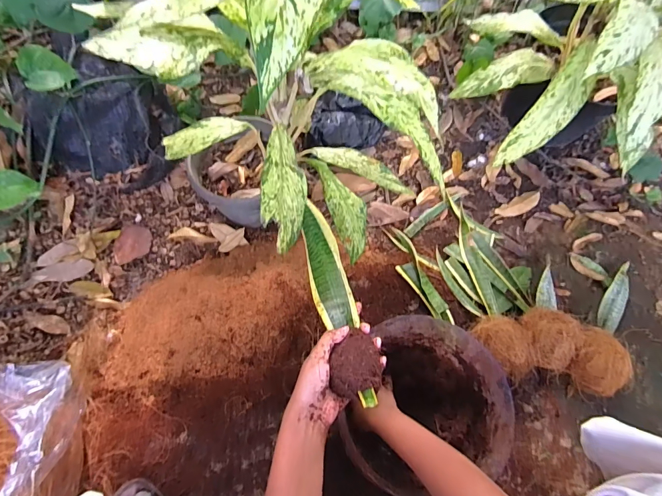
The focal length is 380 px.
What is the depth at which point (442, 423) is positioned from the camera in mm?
627

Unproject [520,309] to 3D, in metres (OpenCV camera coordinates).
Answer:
(0.415, 0.135, 0.831)

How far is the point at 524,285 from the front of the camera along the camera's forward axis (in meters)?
0.868

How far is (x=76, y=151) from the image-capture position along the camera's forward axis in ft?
2.941

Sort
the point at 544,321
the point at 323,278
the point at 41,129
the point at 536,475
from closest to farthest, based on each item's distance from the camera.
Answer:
the point at 323,278 < the point at 536,475 < the point at 544,321 < the point at 41,129

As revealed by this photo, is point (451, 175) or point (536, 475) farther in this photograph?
point (451, 175)

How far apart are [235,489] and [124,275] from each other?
1.701 feet

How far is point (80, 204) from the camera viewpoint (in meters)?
0.891

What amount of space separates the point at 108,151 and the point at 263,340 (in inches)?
23.24

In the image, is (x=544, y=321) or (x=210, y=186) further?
(x=210, y=186)

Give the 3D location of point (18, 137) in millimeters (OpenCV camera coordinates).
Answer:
(-706, -248, 858)

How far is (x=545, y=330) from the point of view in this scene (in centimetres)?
74.1

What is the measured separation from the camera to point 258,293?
0.782m

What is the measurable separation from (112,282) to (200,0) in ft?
2.157

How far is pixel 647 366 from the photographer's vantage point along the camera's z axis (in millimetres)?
780

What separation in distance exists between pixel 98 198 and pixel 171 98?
0.343 meters

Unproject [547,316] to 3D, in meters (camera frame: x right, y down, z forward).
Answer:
(0.429, 0.135, 0.755)

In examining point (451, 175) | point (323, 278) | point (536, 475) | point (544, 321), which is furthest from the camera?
point (451, 175)

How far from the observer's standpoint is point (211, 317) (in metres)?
0.763

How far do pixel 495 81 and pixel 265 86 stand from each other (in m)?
0.616

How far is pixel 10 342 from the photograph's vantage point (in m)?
0.789

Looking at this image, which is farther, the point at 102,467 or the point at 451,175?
the point at 451,175

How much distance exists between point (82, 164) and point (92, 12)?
1.658ft
